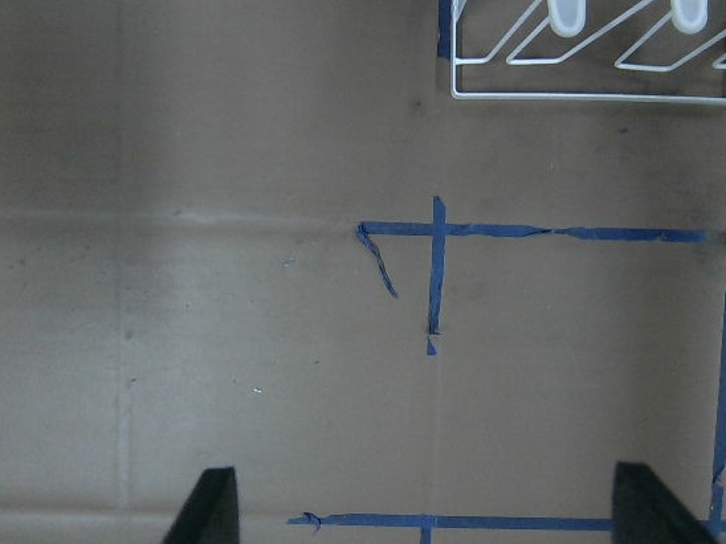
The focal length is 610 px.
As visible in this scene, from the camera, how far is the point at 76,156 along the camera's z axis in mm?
484

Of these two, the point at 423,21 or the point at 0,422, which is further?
the point at 0,422

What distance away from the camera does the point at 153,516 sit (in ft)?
1.678

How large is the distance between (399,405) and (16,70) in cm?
40.0

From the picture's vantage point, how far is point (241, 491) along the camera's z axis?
20.02 inches

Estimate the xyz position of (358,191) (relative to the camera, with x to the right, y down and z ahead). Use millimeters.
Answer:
(-4, -64, 484)

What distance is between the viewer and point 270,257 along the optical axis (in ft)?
1.607

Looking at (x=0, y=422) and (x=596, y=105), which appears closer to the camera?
(x=596, y=105)

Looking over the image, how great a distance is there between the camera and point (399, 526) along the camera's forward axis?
0.509 m

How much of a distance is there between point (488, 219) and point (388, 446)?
0.661ft

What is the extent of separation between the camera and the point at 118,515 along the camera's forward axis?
20.15 inches

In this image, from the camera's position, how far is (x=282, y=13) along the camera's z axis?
0.471 meters

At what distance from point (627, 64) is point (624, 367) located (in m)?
0.242

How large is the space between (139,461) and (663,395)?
0.429m

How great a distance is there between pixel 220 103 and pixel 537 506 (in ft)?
1.356

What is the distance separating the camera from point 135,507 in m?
0.511

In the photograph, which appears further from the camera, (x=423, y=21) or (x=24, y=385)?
(x=24, y=385)

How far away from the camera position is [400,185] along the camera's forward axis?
483 mm

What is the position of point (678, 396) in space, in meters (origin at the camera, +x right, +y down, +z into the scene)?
(0.258, 0.102, 0.496)

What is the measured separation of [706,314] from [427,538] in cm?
29.2

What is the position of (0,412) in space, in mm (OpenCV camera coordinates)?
(-292, 113, 505)
